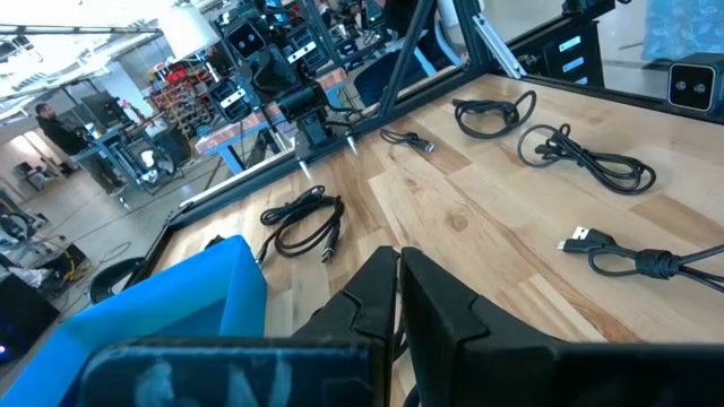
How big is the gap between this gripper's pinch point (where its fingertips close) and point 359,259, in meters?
0.305

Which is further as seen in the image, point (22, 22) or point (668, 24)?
point (22, 22)

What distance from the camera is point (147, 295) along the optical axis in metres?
0.445

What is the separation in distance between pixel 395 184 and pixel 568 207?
0.234 m

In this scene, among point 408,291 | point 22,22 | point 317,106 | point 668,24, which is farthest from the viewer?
point 22,22

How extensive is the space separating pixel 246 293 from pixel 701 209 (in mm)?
396

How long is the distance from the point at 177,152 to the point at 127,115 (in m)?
0.690

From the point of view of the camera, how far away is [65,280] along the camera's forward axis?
3592 mm

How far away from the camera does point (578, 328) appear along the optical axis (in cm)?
24.2

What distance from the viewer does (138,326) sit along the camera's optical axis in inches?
18.08

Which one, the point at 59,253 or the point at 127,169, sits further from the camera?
the point at 127,169

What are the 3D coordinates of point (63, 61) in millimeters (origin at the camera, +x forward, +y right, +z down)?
(4110, -3412, -1649)

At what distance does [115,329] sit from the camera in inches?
17.96

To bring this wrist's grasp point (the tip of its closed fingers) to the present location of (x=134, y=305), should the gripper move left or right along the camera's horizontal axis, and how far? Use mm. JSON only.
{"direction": "left", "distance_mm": 294}

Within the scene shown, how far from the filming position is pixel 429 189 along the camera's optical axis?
468mm

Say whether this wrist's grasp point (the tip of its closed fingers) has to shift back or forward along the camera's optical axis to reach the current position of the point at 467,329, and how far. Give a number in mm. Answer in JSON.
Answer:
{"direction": "back", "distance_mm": 48}

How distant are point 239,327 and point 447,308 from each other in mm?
299

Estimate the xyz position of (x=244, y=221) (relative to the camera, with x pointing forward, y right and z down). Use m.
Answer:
(0.655, -0.214, 0.026)

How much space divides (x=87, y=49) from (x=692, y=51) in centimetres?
559.1

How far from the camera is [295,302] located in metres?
0.399

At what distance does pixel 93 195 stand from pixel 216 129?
426.8 centimetres

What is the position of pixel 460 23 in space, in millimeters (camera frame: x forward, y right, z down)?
(703, 186, -355)

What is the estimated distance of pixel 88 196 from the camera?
475.1 centimetres

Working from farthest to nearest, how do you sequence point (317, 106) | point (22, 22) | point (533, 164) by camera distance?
point (22, 22) → point (317, 106) → point (533, 164)

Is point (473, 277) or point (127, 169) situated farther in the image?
point (127, 169)

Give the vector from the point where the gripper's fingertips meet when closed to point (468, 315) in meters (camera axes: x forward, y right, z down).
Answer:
(-0.044, 0.009, 0.001)

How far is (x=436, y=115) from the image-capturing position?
668mm
